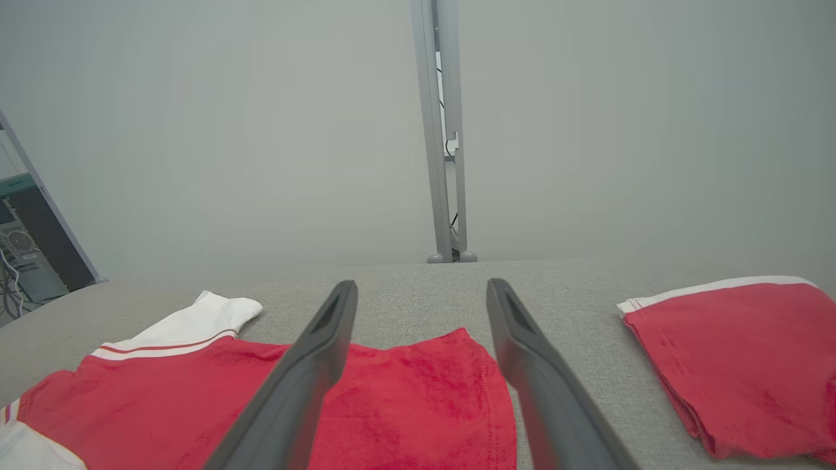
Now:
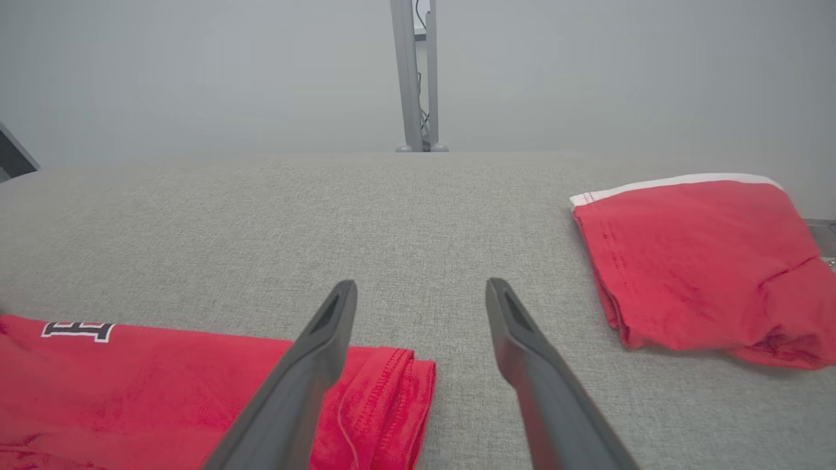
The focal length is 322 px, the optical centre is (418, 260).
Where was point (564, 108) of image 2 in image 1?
[582, 217]
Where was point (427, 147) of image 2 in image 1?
[457, 255]
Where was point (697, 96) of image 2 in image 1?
[705, 200]
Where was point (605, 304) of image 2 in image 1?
[681, 412]
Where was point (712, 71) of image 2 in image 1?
[713, 179]
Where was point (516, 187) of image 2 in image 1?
[561, 294]
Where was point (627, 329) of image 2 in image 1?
[711, 438]
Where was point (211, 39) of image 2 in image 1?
[274, 174]
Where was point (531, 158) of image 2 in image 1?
[567, 267]
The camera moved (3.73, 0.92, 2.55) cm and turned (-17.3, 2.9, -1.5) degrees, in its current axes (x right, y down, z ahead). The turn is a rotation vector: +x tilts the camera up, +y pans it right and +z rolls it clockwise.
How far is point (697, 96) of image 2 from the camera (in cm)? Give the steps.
Same point in image 1: (705, 200)
Lens distortion: too large to triangulate
Estimated depth ≈ 53.9 cm
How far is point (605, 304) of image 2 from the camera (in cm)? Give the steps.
Same point in image 1: (681, 412)
Lens distortion: too large to triangulate
Estimated depth ≈ 20.9 cm
